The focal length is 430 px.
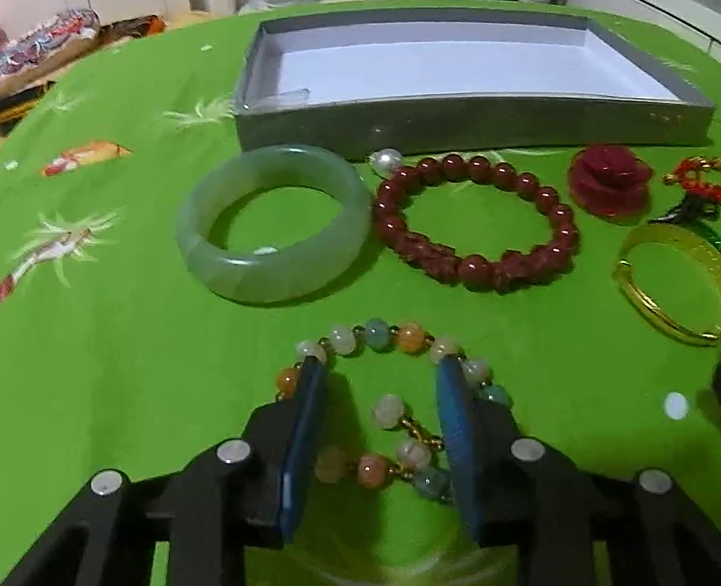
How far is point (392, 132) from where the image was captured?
19.0 cm

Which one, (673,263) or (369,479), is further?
(673,263)

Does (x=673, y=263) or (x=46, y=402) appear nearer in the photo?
(x=46, y=402)

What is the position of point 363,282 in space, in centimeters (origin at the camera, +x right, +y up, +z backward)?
(0.1, 0.4, -15.7)

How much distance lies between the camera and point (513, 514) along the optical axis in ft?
0.218

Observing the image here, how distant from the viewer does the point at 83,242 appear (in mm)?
178

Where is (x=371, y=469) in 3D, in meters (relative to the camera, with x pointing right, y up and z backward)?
(0.002, -0.049, -0.112)

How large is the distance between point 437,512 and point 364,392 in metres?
0.043

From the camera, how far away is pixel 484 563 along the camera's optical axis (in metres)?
0.095

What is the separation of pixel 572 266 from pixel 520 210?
3.5cm

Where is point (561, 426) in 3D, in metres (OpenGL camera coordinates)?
(0.061, -0.042, -0.118)

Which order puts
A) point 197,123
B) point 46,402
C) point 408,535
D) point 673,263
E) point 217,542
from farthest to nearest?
point 197,123 → point 673,263 → point 46,402 → point 408,535 → point 217,542

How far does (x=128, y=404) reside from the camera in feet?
0.422

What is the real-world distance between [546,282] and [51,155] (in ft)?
1.023

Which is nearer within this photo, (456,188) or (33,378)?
(33,378)

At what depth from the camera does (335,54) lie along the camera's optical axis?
0.955 ft

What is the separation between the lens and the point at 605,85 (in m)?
0.261

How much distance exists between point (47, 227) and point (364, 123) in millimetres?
177

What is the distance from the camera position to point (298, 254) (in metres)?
0.145

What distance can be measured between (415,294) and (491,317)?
0.093 ft

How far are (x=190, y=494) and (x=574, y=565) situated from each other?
65 mm

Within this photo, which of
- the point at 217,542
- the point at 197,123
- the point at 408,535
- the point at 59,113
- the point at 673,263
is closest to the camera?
the point at 217,542

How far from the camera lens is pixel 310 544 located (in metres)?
0.102
